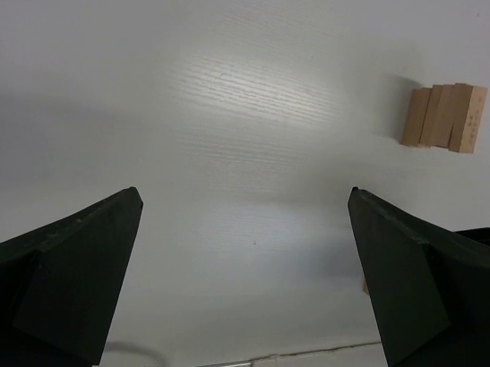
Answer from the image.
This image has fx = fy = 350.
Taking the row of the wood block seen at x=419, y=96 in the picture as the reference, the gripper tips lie below it.
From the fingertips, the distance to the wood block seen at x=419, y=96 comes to 37.4 cm.
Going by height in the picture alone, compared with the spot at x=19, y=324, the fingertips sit higher.
